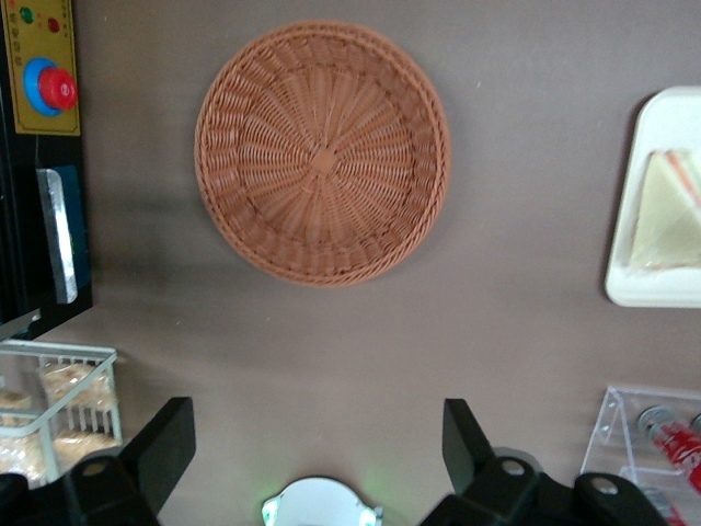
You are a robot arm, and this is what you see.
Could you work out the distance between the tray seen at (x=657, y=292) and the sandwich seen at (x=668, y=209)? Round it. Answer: ~13 cm
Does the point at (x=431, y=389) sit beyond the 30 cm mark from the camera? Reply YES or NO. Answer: YES
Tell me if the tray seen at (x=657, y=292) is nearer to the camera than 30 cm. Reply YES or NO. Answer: NO
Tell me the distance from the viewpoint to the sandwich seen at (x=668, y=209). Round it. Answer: ~49 cm
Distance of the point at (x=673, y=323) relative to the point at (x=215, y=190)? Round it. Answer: ~62 cm
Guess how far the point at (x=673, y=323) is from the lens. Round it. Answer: ~57 cm
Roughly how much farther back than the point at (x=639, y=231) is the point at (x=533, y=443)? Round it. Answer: ~12 cm
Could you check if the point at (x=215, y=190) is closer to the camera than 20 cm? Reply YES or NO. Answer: NO
